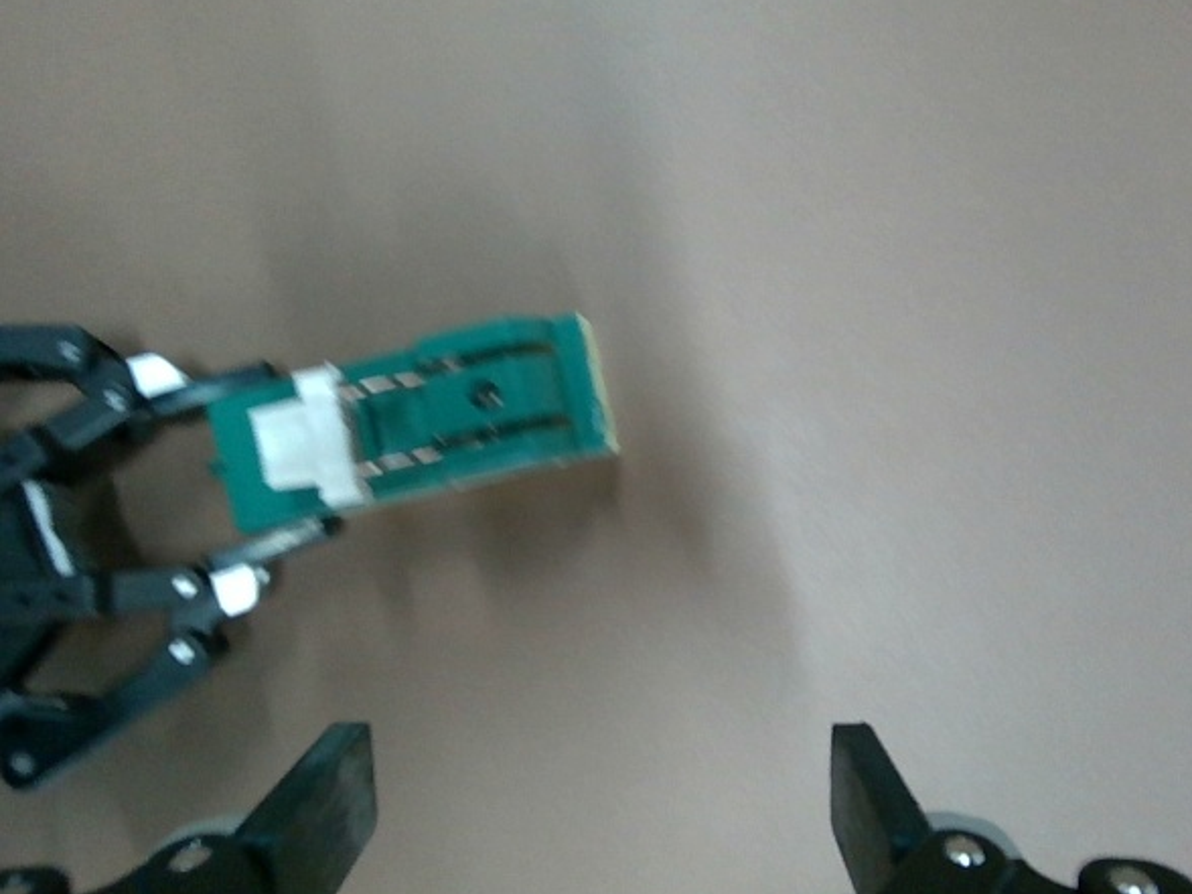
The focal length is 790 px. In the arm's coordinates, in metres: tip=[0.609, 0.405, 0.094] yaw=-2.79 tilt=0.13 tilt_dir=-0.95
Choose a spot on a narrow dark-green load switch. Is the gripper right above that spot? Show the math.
Narrow dark-green load switch: at (497, 400)
Going straight down, the gripper lands at: (630, 642)
Offset right in the picture ≈ -0.033 m
Offset up in the picture ≈ 0.079 m
Picture right, in the arm's axes = (cos(yaw), sin(yaw)) = (cos(-2.79), sin(-2.79)) = (-0.939, -0.344)
Picture up, in the arm's axes = (-sin(yaw), cos(yaw)) = (0.344, -0.939)
Move = offset right * picture right + offset up * picture up = -0.033 * (-0.939, -0.344) + 0.079 * (0.344, -0.939) = (0.058, -0.063) m
New position = tip + move = (0.609, 0.405) + (0.058, -0.063) = (0.667, 0.342) m
Distance to move = sqrt(0.058^2 + (-0.063)^2) = 0.086 m
Lined up (within 0.02 m)? 0.086 >= 0.02, so no
